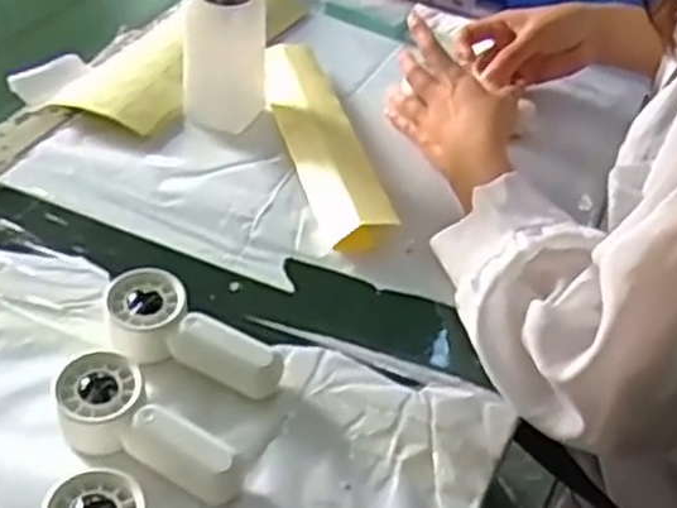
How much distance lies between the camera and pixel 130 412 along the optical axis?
1.528ft

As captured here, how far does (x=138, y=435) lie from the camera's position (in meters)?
0.458

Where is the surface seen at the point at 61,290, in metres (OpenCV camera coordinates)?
(-0.175, 0.023, 0.565)

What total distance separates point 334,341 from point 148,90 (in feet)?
0.957

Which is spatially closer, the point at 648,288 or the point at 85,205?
the point at 648,288

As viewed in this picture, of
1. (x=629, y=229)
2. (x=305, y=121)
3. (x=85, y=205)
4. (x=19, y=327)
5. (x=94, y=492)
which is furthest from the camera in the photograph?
(x=305, y=121)

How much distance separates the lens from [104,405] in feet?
1.531

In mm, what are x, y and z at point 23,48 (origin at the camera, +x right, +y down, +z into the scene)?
(-289, -188, 821)

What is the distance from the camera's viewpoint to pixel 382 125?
0.738 metres

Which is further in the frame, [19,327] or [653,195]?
[19,327]

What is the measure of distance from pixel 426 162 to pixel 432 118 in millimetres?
36

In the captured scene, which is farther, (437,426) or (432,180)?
(432,180)

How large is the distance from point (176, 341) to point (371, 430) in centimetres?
12.3

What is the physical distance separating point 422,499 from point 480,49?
45.7cm

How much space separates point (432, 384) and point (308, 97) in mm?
290

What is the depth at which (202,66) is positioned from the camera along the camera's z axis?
0.682 m

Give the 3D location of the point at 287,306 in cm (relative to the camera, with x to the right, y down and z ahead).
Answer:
(-3.3, 3.4, 57.7)

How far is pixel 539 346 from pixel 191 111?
13.78 inches

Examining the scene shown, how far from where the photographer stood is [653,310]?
458 millimetres

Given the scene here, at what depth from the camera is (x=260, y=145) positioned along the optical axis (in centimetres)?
70.2

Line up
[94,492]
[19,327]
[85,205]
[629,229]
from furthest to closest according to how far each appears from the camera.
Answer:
1. [85,205]
2. [19,327]
3. [629,229]
4. [94,492]

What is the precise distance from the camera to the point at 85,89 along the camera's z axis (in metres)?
0.715

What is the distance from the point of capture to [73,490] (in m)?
0.424
